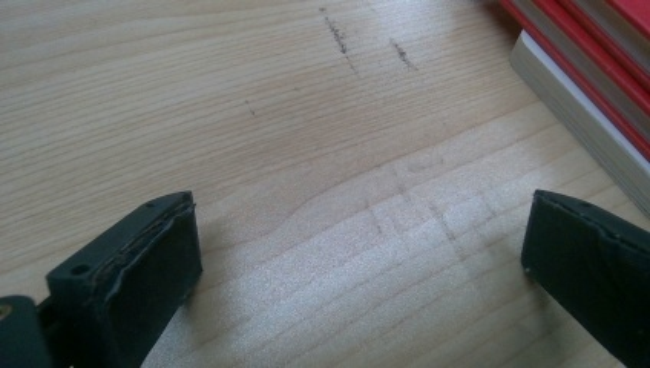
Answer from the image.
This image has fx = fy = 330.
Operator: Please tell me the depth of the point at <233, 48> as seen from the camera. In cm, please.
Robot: 13.5 centimetres.
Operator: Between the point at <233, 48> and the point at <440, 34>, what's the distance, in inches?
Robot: Around 3.4 inches, point to point.
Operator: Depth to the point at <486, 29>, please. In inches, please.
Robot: 5.5 inches from the camera.
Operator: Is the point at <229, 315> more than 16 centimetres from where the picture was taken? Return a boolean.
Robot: false
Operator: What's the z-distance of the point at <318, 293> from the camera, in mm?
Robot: I'd estimate 93 millimetres.
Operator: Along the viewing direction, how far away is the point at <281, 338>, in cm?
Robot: I'd estimate 8.8 centimetres.
